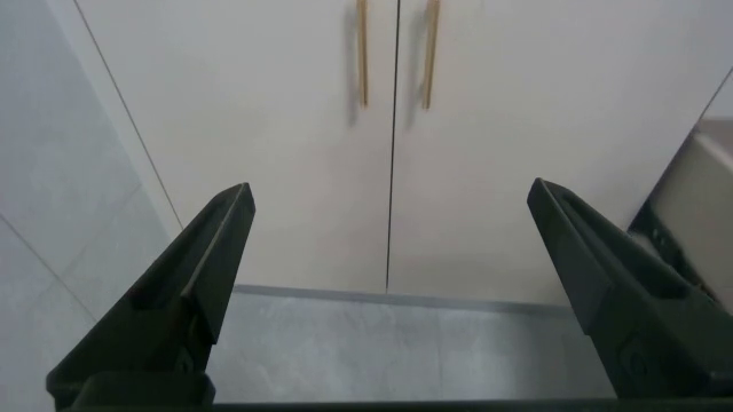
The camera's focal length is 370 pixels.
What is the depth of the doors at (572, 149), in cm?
48.6
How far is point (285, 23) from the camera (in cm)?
40.9
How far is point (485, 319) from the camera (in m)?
0.818
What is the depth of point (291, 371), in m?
0.743
